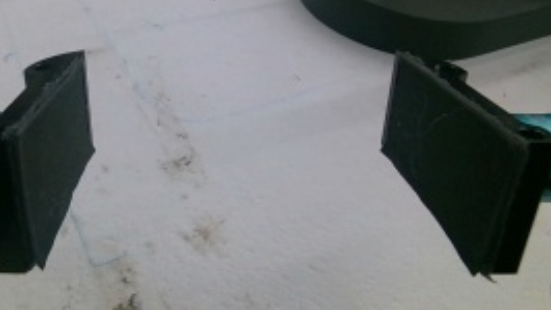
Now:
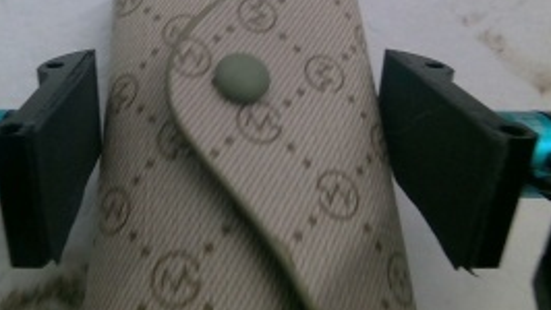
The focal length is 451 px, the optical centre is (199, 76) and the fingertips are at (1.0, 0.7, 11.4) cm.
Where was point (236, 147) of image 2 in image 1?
out of view
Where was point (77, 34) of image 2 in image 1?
[302, 229]
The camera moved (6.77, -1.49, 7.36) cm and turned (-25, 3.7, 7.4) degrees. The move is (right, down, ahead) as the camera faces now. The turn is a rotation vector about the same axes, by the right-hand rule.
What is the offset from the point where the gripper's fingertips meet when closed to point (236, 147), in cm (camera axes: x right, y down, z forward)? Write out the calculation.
Match in image 1: out of view, so can't triangulate
Depth by eye ≈ 7.7 cm
Right of the camera = (x − centre x) × depth ÷ focal length = (236 − 199) × 7.7 ÷ 451 = 0.6 cm
Down from the camera = (y − centre y) × depth ÷ focal length = (147 − 76) × 7.7 ÷ 451 = 1.2 cm
From the fingertips = (right, down, depth) − fingertips = (0.6, 1.2, 7.7) − (1.0, 0.7, 11.4) = (-0.4, 0.5, -3.7) cm
Between the fingers? maybe
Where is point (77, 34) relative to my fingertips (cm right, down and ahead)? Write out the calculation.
Match in image 1: (302, 229)
Lens distortion: small
With the camera's turn undone = (302, 229) rotated by (25, -3.7, -7.4) degrees = (273, 15)
Shift in x = 273 − 77 = 196 px
Pixels from centre = 273 − 199 = 74 px
Depth = (focal length × move right − pixels from centre × move ahead) ÷ shift = (451 × 6.77 − 74 × 7.36) ÷ 196 = (3053.27 − 544.64) ÷ 196 = 2508.63 ÷ 196 = 12.8 cm
Right of the camera = (x − centre x) × depth ÷ focal length = (77 − 199) × 12.8 ÷ 451 = -3.5 cm
Down from the camera = (y − centre y) × depth ÷ focal length = (34 − 76) × 12.8 ÷ 451 = -1.2 cm
From the fingertips = (right, down, depth) − fingertips = (-3.5, -1.2, 12.8) − (1.0, 0.7, 11.4) = (-4.5, -1.9, 1.4) cm
Between the fingers? no
